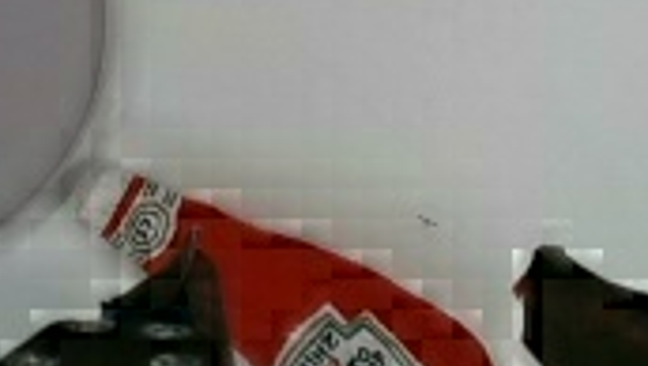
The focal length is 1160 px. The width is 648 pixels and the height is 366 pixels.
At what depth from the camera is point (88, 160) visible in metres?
0.557

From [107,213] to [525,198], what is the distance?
0.205 metres

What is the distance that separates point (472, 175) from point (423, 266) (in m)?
0.050

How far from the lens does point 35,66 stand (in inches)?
20.52

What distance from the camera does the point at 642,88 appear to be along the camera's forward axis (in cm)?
60.0

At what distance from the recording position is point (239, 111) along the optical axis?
22.35 inches

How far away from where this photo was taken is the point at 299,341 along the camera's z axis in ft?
1.760

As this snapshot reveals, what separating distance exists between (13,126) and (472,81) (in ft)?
0.739

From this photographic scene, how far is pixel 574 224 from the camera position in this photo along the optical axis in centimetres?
59.9

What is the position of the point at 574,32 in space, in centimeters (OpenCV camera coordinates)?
(12.2, -7.5, 59.2)

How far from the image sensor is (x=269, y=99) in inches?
22.42

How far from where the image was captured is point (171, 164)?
22.18 inches

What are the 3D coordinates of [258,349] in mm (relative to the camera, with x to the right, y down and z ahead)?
(-30, 75, 536)

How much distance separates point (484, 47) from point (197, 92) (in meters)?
0.142

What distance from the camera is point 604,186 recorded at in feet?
1.970

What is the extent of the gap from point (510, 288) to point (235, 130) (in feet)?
0.509

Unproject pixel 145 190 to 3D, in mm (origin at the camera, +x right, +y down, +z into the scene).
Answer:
(-86, 4, 556)

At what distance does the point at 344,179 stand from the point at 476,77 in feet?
0.269
